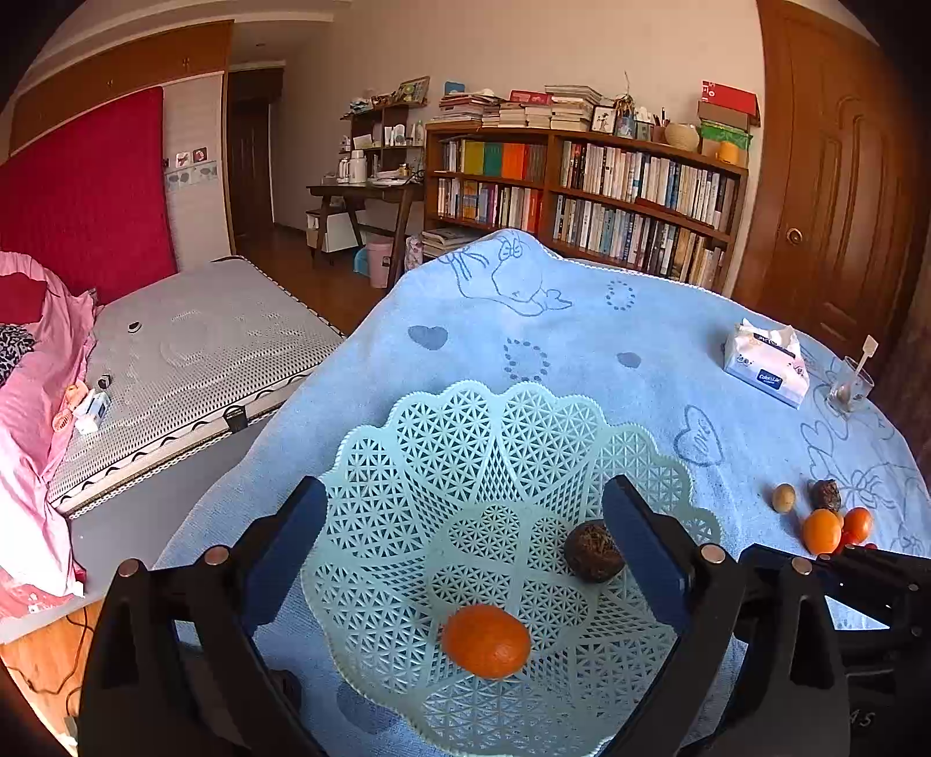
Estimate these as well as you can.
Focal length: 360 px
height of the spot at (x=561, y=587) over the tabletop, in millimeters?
0 mm
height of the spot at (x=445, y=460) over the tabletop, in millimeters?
21 mm
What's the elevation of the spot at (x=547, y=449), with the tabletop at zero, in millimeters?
19 mm
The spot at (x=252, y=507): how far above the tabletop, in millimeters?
39 mm
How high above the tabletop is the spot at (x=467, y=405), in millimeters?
44 mm
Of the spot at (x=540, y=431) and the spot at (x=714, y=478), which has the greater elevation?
the spot at (x=540, y=431)
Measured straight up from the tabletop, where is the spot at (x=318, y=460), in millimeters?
36 mm
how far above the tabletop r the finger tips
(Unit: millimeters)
90 mm
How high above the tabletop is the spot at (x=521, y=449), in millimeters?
17 mm
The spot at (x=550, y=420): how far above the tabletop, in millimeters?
34 mm
